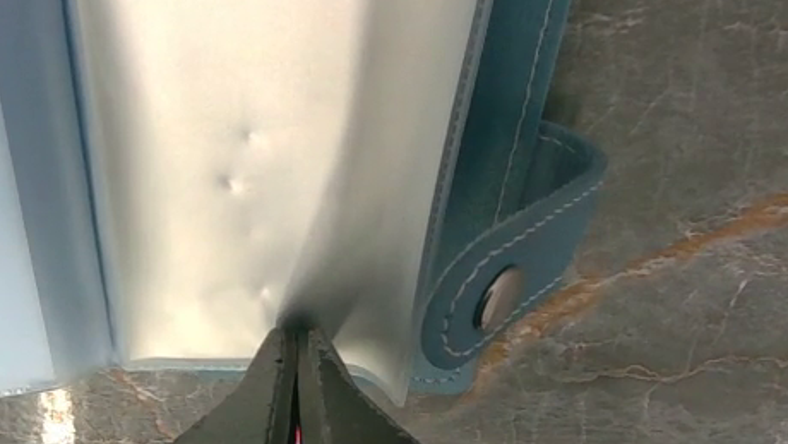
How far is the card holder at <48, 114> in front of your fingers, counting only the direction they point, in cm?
1.3 centimetres
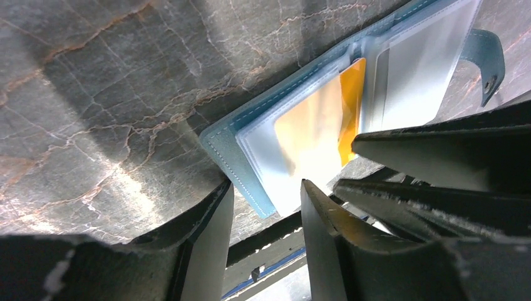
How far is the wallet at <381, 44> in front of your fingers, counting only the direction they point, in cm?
2.9 centimetres
